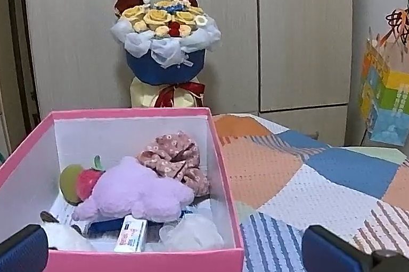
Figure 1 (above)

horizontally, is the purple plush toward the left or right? left
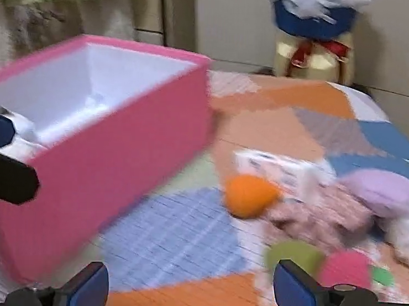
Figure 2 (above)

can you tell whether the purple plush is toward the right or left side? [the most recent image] right
